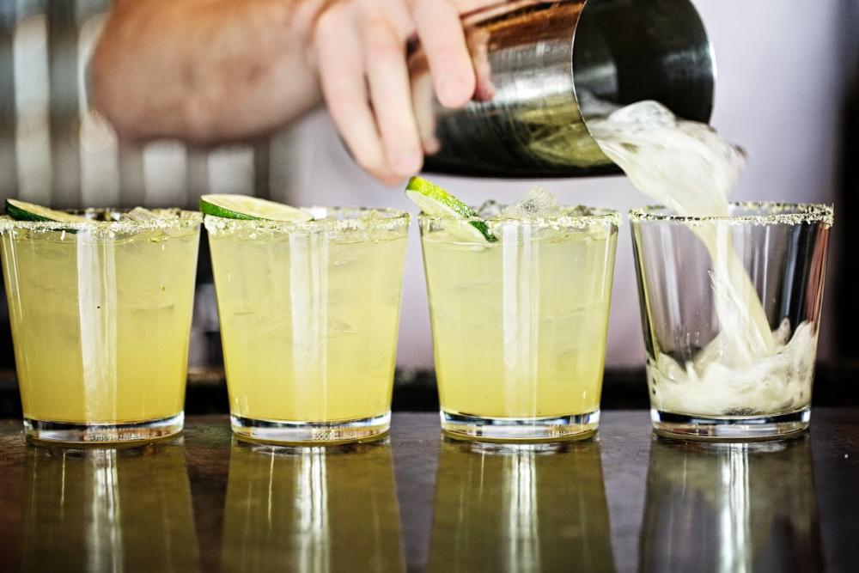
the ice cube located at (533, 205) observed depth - 774 millimeters
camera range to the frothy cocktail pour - 755 millimeters
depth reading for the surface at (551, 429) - 777 millimeters
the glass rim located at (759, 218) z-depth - 750 millimeters
